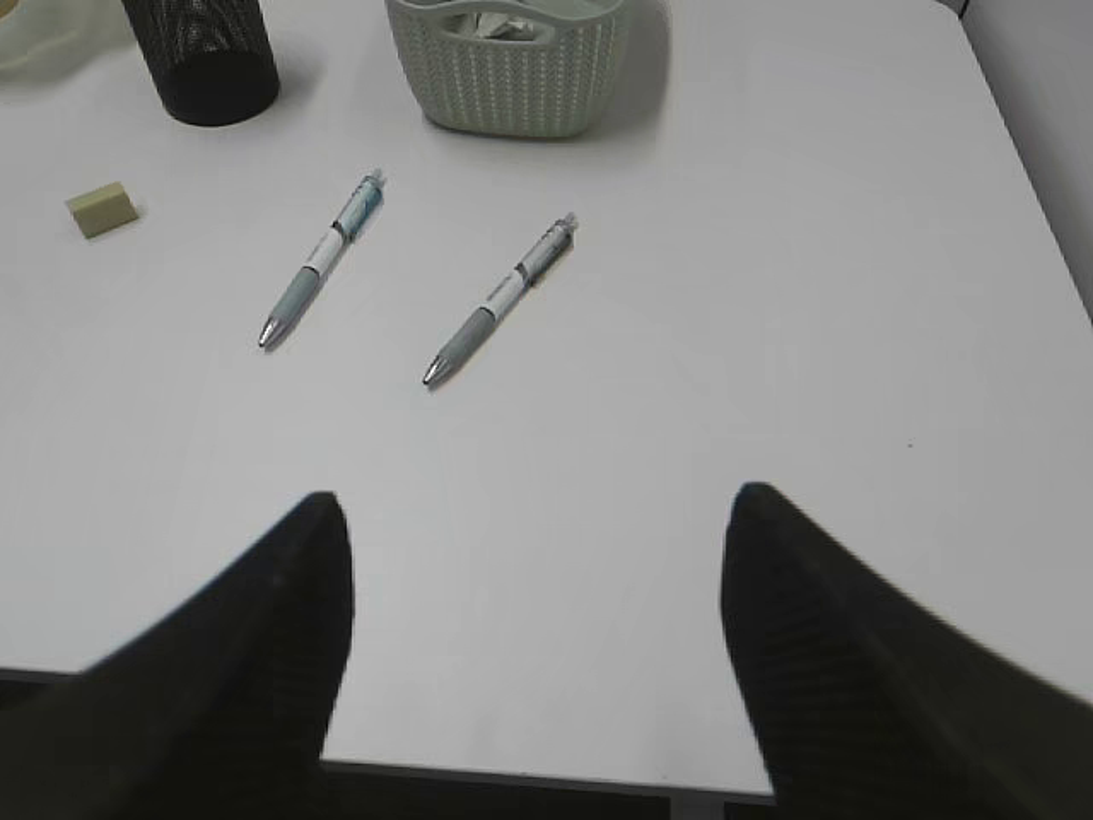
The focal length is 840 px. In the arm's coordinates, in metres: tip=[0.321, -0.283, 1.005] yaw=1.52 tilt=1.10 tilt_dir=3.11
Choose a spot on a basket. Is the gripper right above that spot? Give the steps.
Basket: at (521, 79)
Where the gripper would land: below the image
Error right in the image ≈ -0.009 m
Error up in the image ≈ 0.397 m
Image right, in the arm's axes = (cos(yaw), sin(yaw)) = (cos(1.52), sin(1.52)) = (0.051, 0.999)
Image up, in the arm's axes = (-sin(yaw), cos(yaw)) = (-0.999, 0.051)
Move = error right × image right + error up × image up = -0.009 × (0.051, 0.999) + 0.397 × (-0.999, 0.051) = (-0.397, 0.011) m
Target = tip + move = (0.321, -0.283) + (-0.397, 0.011) = (-0.076, -0.272) m
Length of the move = √((-0.397)² + 0.011²) = 0.397 m
Lined up (within 0.02 m)? 0.397 ≥ 0.02, so no
